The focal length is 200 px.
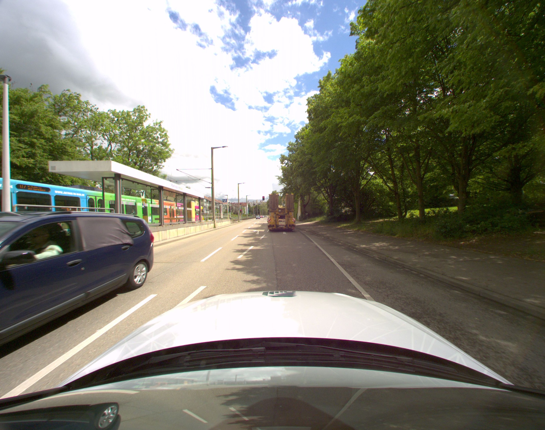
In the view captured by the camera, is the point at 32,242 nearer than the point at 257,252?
Yes

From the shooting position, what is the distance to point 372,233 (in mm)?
13277

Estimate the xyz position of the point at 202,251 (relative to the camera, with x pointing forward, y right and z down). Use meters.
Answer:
(8.81, -3.19, 1.63)

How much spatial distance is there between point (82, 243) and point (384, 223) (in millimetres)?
14630

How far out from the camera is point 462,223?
8.13 metres

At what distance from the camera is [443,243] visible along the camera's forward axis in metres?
8.11

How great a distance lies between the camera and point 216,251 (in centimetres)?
895

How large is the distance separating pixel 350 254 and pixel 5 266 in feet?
26.7

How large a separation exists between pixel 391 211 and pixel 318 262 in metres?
20.9

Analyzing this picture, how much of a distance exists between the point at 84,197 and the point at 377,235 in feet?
61.0

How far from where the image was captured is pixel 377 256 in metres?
7.33

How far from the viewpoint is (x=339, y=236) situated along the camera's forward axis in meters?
12.8

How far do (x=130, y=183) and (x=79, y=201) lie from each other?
203 inches

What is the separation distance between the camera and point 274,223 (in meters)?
20.7

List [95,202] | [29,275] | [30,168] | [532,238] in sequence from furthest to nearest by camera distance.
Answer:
[30,168]
[95,202]
[532,238]
[29,275]

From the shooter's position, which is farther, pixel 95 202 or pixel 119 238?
pixel 95 202

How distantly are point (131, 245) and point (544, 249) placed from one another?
10328 millimetres

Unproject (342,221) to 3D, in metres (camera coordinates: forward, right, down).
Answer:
(24.94, 8.11, 0.97)

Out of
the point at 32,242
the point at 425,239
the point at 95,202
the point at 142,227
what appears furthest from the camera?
the point at 95,202

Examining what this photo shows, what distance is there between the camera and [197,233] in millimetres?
17091

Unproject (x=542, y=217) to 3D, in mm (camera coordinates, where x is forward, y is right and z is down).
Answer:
(7909, 10308, 133)

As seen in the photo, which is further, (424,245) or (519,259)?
(424,245)

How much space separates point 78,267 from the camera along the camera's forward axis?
3002 millimetres
